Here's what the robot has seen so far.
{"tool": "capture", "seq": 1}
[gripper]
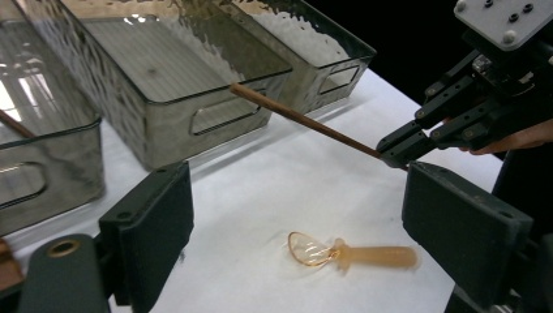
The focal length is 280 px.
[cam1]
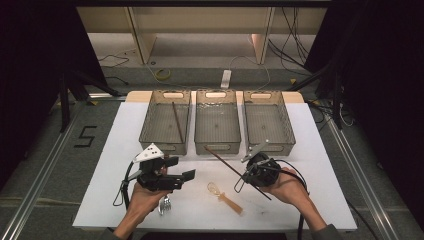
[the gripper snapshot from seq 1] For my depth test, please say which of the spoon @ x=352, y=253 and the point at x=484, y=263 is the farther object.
the spoon @ x=352, y=253
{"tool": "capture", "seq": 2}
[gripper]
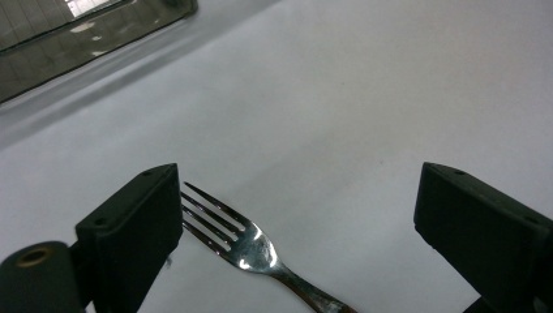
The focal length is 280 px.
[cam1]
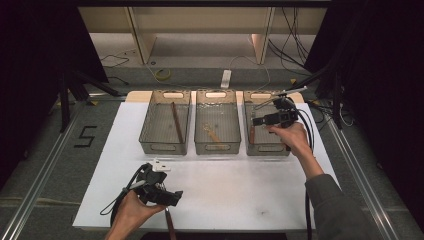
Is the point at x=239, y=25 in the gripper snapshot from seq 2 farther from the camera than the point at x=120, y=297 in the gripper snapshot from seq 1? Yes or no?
yes
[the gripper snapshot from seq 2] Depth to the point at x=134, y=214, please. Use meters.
0.067 m
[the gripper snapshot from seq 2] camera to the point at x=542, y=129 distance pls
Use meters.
0.181 m
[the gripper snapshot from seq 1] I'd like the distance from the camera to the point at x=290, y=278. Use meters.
0.218 m
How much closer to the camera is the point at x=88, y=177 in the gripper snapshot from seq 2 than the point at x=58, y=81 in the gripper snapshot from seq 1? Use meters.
0.042 m
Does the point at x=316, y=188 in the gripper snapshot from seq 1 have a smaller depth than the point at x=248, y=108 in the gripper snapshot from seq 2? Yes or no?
no
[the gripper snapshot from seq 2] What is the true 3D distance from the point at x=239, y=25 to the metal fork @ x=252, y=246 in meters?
0.145 m
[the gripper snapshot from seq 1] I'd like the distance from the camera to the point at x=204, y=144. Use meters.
0.262 m
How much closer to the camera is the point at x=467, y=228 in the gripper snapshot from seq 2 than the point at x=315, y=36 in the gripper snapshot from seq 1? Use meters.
0.379 m
